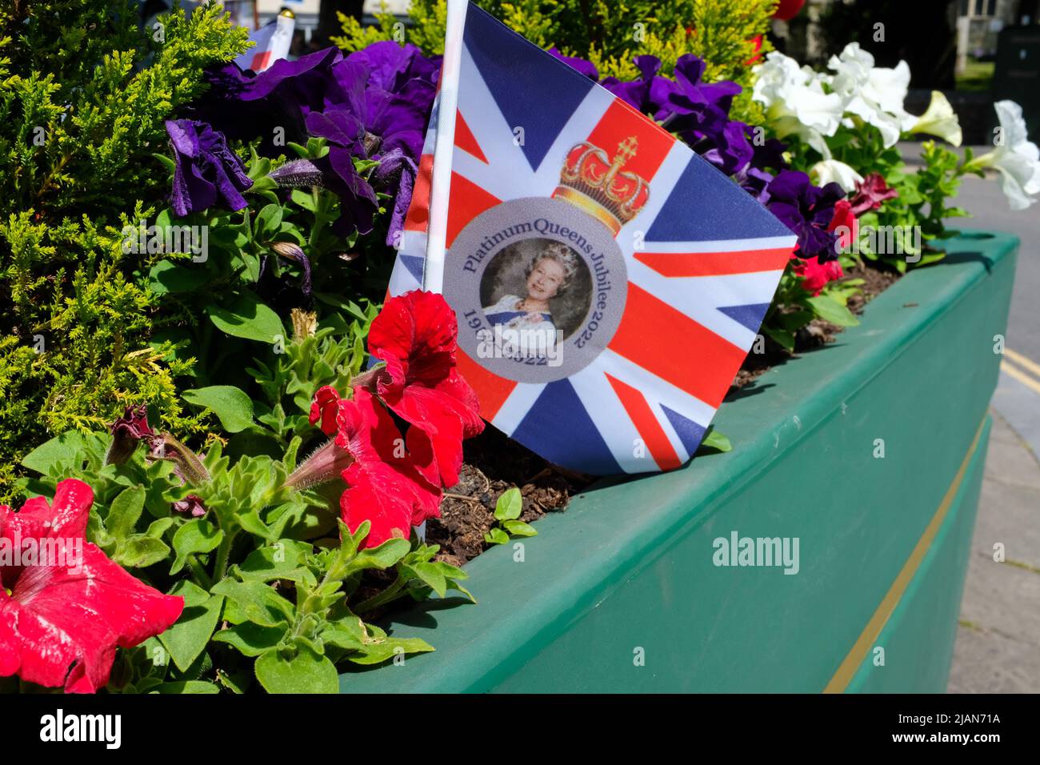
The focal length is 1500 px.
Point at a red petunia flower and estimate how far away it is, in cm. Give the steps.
Position in the image: (414, 398)
Opposite edges: (370, 546), (429, 294)
Size in the image = √((429 − 370)² + (546 − 294)²) = 259 px
Real size ≈ 9.0 cm
Distance from the camera = focal length × real size / size in the image = 1500 × 9.0 / 259 = 52.1 cm
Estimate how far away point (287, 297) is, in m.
0.631
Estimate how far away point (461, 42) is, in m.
0.583
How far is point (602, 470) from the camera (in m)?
0.650
